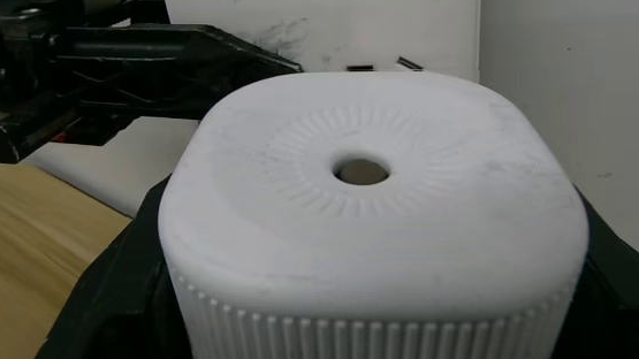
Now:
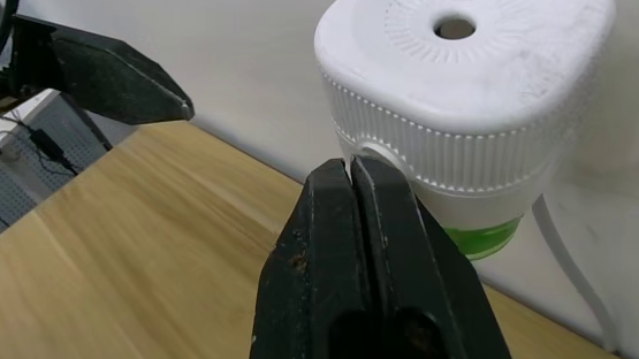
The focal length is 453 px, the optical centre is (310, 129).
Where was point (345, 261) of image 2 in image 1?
on the gripper
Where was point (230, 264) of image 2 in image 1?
hidden
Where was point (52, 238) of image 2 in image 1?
out of view
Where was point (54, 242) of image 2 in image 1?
out of view
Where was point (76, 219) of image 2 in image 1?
out of view
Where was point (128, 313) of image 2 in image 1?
out of view
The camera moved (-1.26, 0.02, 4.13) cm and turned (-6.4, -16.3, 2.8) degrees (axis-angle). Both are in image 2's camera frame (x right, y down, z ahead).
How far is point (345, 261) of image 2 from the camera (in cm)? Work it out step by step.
Same point in image 1: it moves with the camera, so can't triangulate
Depth ≈ 6.3 cm
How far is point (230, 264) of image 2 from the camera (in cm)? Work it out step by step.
Same point in image 1: hidden, so can't triangulate
Depth ≈ 39.1 cm
